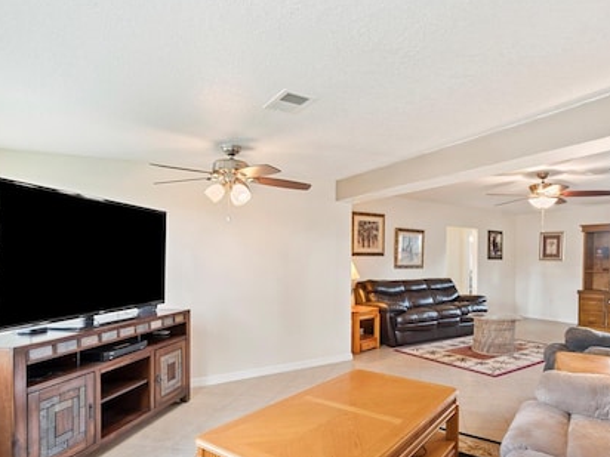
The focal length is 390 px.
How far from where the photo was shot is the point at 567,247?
7197mm

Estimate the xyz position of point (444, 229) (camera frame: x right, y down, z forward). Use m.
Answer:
(2.81, 0.04, 7.47)

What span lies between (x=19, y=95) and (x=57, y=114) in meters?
0.29

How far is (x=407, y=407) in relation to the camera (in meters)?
2.04

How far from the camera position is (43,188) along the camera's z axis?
2.71 meters

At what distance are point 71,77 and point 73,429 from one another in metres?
2.04

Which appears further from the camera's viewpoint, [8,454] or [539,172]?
[539,172]

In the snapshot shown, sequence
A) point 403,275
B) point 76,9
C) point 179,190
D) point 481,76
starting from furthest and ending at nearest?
point 403,275 → point 179,190 → point 481,76 → point 76,9

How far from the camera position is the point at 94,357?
2892mm

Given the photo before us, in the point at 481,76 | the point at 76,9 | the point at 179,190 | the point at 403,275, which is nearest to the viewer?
the point at 76,9

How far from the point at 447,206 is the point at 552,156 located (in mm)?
5040

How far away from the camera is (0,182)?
2.46 m

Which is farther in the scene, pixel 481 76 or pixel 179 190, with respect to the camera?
pixel 179 190

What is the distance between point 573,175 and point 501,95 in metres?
2.97

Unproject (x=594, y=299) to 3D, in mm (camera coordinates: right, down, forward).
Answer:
(5186, 1261, 6237)

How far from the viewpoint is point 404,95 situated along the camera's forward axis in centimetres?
236

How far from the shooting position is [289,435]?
1.77 meters

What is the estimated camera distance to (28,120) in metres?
3.02

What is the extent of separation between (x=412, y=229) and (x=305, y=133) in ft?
14.3

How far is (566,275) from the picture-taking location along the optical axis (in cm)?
721

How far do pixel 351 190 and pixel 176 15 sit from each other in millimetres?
3291

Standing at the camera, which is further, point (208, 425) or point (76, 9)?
point (208, 425)

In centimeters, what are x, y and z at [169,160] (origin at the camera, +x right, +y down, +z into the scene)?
(-125, -63, 402)
